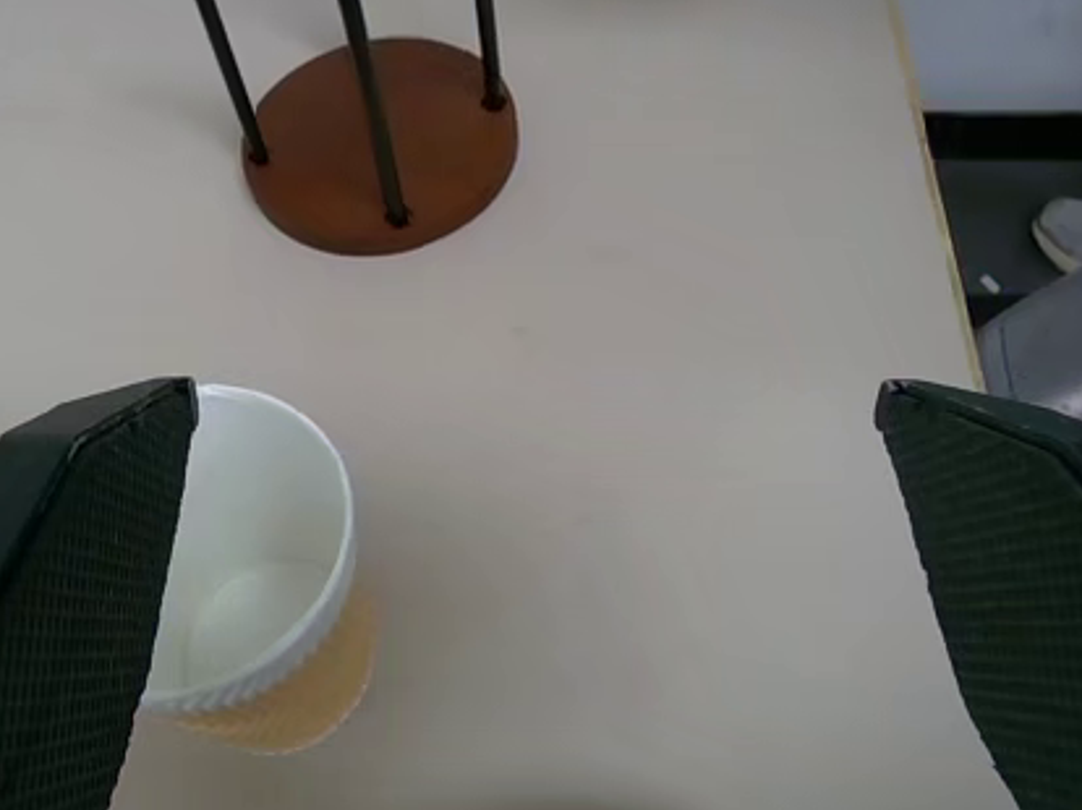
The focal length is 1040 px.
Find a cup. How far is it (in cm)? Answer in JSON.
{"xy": [286, 667], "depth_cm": 20.8}
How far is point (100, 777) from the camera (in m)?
0.08
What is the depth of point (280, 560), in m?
0.29
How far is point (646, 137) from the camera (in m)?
0.38
